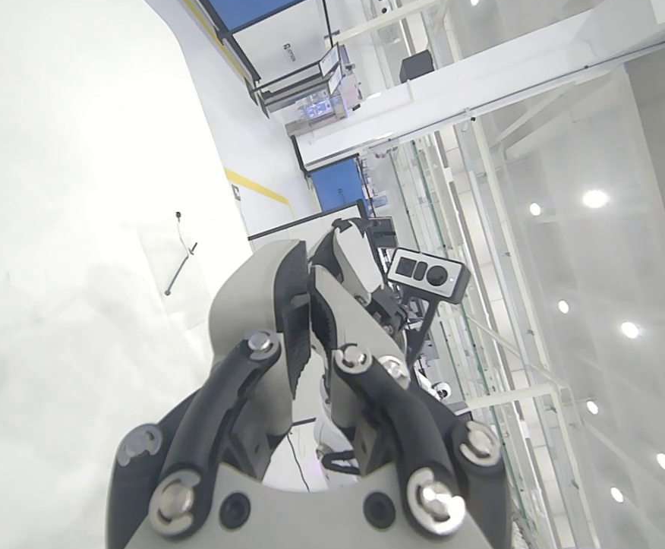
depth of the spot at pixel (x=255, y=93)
246.1 centimetres
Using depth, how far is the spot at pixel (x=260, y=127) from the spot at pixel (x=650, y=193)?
335.0 centimetres
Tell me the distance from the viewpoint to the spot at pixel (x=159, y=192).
36.4 centimetres
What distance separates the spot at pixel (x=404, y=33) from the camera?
387.8 centimetres
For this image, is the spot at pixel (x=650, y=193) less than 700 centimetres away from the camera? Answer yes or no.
yes
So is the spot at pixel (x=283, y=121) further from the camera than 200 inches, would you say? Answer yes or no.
no
